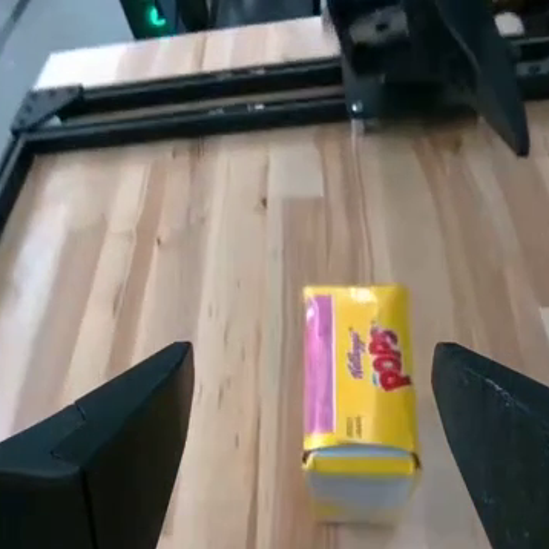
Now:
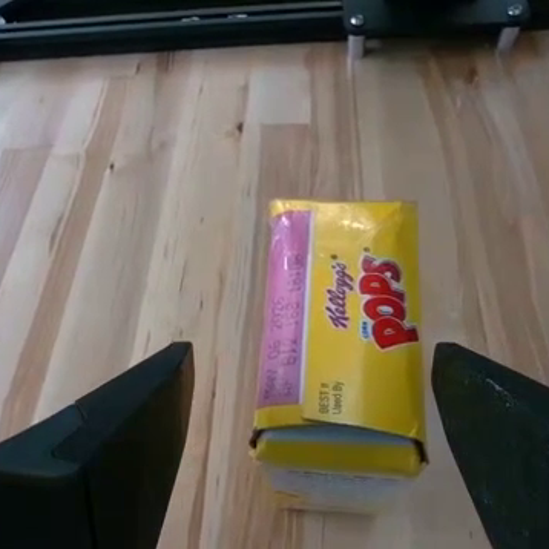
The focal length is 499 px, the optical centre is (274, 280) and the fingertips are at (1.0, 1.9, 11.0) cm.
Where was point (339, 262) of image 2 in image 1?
[354, 332]
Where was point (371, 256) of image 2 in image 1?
[377, 327]
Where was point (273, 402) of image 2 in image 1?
[316, 431]
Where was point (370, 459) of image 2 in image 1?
[383, 466]
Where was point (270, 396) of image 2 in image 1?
[314, 426]
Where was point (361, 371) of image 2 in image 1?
[373, 407]
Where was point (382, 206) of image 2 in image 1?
[383, 289]
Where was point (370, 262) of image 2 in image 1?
[376, 331]
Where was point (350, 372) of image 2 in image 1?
[366, 408]
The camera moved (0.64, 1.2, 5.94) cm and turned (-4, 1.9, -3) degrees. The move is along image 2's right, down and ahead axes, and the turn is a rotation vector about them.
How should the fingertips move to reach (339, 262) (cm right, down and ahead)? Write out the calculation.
In image 1: (354, 332)
Lens distortion: small
Without the rotation = (354, 332) rotated by (4, -1.9, 3) degrees = (335, 300)
Shift in y = 300 - 262 = 38 px
Pixels from centre = 300 - 280 = 20 px
Depth = (focal length · move down - pixels from centre · move ahead) / shift = (499 · 1.2 - 20 · 5.94) / 38 = (598.8 - 118.8) / 38 = 480 / 38 = 12.6 cm
Right of the camera = (x - centre x) · depth / focal length = (339 - 274) · 12.6 / 499 = 1.6 cm
Down from the camera = (y - centre y) · depth / focal length = (262 - 280) · 12.6 / 499 = -0.5 cm
From the fingertips = (right, down, depth) - fingertips = (1.6, -0.5, 12.6) - (1.0, 1.9, 11.0) = (0.6, -2.4, 1.6) cm
Between the fingers? no
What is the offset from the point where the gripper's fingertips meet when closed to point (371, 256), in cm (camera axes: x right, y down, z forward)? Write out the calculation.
In image 1: (377, 327)
Lens distortion: small
Without the rotation = (377, 327) rotated by (4, -1.9, 3) degrees = (358, 297)
Shift in y = 297 - 256 = 41 px
Pixels from centre = 297 - 280 = 17 px
Depth = (focal length · move down - pixels from centre · move ahead) / shift = (499 · 1.2 - 17 · 5.94) / 41 = (598.8 - 100.98) / 41 = 497.82 / 41 = 12.1 cm
Right of the camera = (x - centre x) · depth / focal length = (371 - 274) · 12.1 / 499 = 2.4 cm
Down from the camera = (y - centre y) · depth / focal length = (256 - 280) · 12.1 / 499 = -0.6 cm
From the fingertips = (right, down, depth) - fingertips = (2.4, -0.6, 12.1) - (1.0, 1.9, 11.0) = (1.4, -2.5, 1.1) cm
Between the fingers? no
